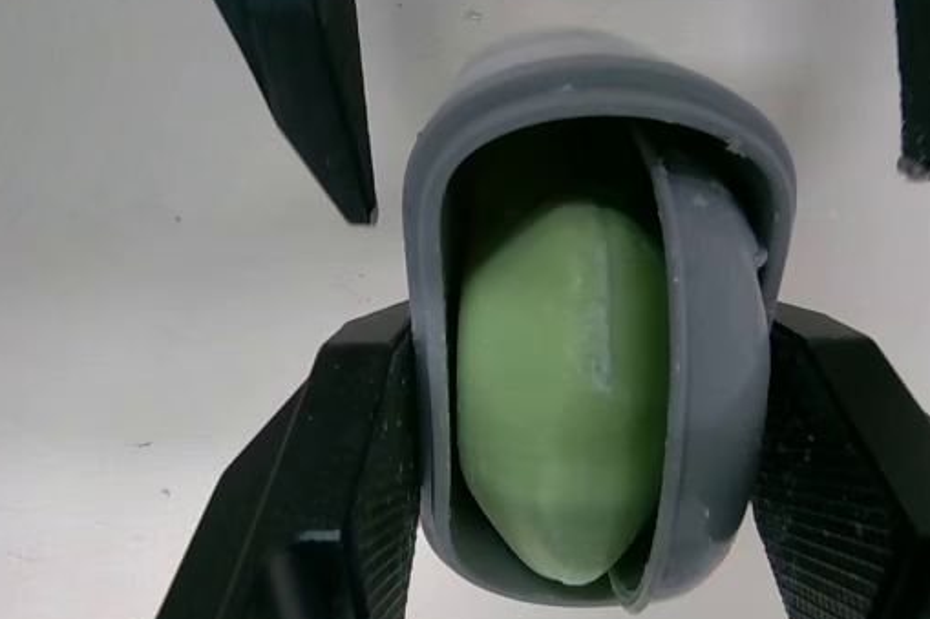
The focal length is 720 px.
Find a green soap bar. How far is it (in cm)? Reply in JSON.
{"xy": [563, 353], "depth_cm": 6.6}
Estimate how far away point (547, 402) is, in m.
0.067
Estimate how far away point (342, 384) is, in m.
0.069
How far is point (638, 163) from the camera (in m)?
0.071
